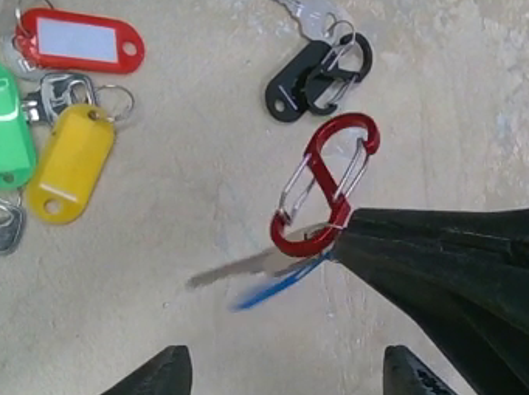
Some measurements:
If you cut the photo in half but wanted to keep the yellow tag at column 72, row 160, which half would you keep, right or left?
Left

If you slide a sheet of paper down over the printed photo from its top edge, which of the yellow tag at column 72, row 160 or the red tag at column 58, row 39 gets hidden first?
The red tag

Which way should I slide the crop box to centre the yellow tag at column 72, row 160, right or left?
Left

